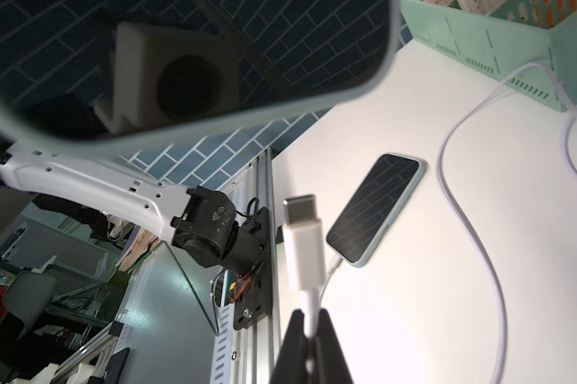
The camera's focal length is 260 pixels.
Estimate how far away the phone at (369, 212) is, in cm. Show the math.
Physical span ~ 14.8 cm
Edges: (341, 256), (407, 157)
Span in the image = sqrt((407 - 341)**2 + (256 - 157)**2) = 119 px
Depth = focal length * physical span / span in the image = 260 * 14.8 / 119 = 32.3 cm
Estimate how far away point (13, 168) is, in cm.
27.6
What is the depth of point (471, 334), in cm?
21.1
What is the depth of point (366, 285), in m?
0.293
